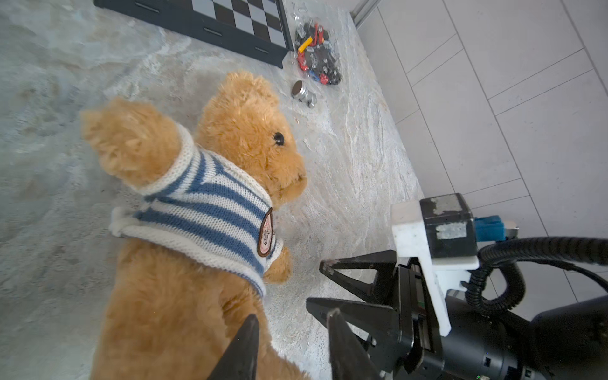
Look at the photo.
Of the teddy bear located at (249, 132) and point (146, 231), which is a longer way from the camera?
teddy bear located at (249, 132)

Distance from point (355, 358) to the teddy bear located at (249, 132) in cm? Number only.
16.1

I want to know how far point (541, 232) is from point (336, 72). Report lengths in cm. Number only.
54.8

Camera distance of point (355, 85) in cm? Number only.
52.6

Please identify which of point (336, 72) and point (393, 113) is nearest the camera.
point (336, 72)

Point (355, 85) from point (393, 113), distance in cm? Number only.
19.2

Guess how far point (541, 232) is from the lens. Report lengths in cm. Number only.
48.5

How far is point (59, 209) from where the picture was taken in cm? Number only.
16.9

